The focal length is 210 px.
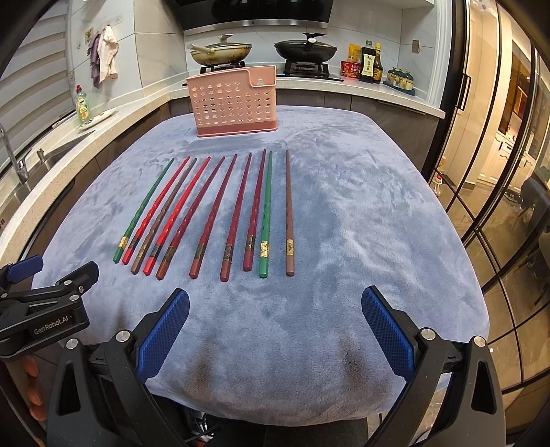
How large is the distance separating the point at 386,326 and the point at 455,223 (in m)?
1.76

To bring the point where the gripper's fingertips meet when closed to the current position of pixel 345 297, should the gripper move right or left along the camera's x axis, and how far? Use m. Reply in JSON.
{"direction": "right", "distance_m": 0.061}

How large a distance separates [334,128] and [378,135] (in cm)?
11.1

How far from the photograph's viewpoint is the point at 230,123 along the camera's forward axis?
41.0cm

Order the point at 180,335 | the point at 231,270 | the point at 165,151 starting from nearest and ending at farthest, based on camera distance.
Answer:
the point at 180,335, the point at 231,270, the point at 165,151

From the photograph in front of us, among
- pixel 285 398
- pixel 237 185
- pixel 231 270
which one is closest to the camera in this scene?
pixel 285 398

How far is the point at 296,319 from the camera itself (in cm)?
16.6

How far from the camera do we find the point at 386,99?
28.13 inches

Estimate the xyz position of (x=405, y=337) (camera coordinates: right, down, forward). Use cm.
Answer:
(5.1, 4.2, 6.5)

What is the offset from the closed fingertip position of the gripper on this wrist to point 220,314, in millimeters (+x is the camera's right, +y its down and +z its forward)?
(-49, 35, 40)

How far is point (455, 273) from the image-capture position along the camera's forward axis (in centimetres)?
18.1

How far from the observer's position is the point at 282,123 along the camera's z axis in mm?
463

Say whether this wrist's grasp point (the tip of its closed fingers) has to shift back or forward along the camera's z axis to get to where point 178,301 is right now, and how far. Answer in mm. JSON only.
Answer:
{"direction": "back", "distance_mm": 31}

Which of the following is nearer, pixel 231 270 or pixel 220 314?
pixel 220 314

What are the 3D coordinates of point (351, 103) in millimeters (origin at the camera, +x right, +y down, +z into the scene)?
(328, -553, 764)

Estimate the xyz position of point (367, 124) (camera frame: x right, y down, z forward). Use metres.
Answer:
(0.248, -0.289, 0.487)

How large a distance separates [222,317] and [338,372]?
0.11 metres

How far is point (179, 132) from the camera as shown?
472 millimetres

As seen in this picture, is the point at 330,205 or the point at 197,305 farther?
the point at 330,205

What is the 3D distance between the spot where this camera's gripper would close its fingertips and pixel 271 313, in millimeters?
53

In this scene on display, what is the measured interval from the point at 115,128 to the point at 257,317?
0.65 metres

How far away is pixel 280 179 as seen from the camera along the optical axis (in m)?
0.30

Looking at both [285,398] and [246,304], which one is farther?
[246,304]

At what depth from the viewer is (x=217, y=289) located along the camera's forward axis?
0.19m

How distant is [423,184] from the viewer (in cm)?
29.8

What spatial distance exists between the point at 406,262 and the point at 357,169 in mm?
180

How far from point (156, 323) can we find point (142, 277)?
0.15m
